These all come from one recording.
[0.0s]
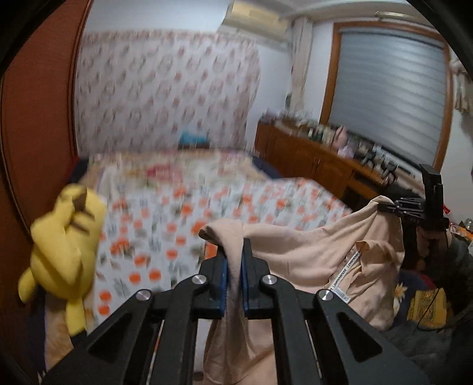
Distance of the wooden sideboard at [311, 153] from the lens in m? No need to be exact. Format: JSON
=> {"estimate_m": 1.6}
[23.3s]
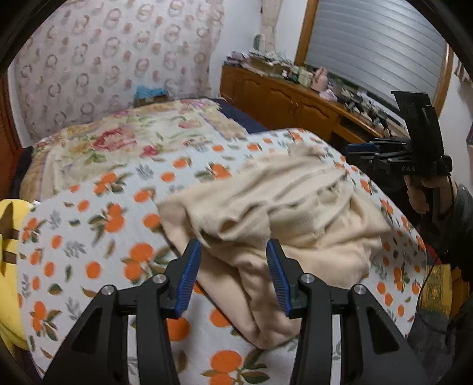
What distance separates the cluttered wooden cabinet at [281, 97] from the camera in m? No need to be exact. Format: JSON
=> {"estimate_m": 1.4}
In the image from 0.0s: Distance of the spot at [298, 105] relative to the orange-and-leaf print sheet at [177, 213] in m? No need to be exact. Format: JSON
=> {"estimate_m": 2.2}
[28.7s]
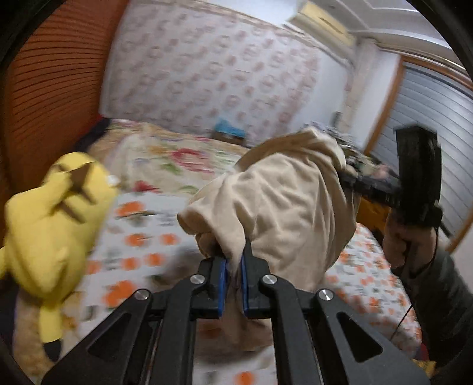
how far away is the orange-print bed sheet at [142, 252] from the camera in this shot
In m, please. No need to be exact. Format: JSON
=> {"estimate_m": 0.2}
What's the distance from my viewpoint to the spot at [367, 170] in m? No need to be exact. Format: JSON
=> {"estimate_m": 1.5}
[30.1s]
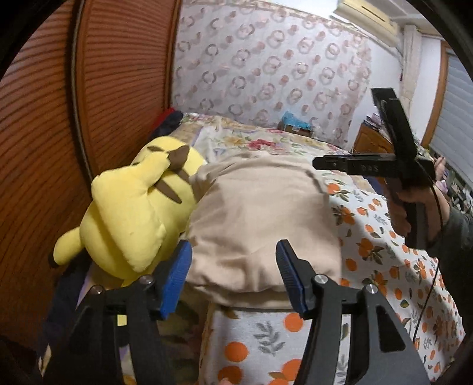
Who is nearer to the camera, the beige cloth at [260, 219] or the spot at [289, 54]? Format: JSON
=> {"estimate": "beige cloth at [260, 219]"}
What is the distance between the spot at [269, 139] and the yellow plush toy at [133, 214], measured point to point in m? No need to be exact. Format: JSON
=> {"estimate_m": 1.1}
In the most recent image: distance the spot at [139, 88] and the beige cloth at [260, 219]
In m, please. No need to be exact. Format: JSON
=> {"estimate_m": 0.8}
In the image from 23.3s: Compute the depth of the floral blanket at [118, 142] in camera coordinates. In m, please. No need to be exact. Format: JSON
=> {"estimate_m": 0.8}
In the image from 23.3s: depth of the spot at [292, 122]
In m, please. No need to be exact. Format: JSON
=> {"estimate_m": 1.4}
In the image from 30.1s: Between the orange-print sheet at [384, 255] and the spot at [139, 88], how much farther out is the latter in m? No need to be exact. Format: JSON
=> {"estimate_m": 0.4}
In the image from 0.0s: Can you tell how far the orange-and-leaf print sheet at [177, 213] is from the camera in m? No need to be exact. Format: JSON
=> {"estimate_m": 0.4}
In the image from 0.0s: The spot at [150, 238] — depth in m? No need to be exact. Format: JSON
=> {"estimate_m": 0.3}
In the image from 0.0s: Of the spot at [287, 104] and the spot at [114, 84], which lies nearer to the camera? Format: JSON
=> {"estimate": "spot at [114, 84]"}
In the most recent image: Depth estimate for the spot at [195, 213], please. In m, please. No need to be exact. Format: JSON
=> {"estimate_m": 0.2}
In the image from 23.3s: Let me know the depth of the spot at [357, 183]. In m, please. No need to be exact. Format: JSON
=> {"estimate_m": 0.3}
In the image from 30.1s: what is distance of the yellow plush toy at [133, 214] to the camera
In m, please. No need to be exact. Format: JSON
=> {"estimate_m": 0.3}
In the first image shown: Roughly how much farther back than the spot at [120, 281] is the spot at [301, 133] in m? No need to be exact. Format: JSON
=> {"estimate_m": 1.6}
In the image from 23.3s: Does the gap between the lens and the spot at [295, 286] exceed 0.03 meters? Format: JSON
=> {"estimate": true}
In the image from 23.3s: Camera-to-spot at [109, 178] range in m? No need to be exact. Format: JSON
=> {"estimate_m": 0.2}
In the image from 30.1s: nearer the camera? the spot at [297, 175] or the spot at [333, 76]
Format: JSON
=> {"estimate": "spot at [297, 175]"}
